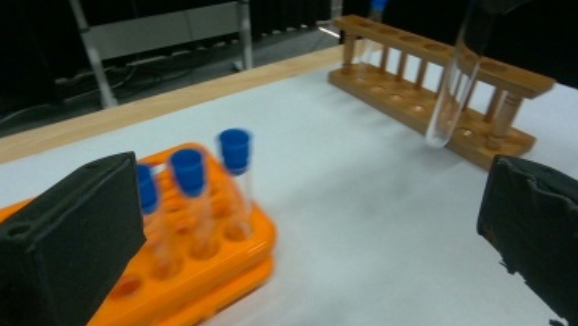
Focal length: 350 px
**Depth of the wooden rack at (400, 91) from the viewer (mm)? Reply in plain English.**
Seen from the camera, the wooden rack at (400, 91) lies at a depth of 422 millimetres.

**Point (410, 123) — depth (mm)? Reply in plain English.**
Seen from the camera, point (410, 123) lies at a depth of 384 millimetres.

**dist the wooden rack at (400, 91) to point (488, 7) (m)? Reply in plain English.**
The distance separating the wooden rack at (400, 91) and point (488, 7) is roughly 0.272 metres.

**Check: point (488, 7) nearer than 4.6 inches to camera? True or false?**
false

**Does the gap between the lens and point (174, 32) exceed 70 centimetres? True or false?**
true

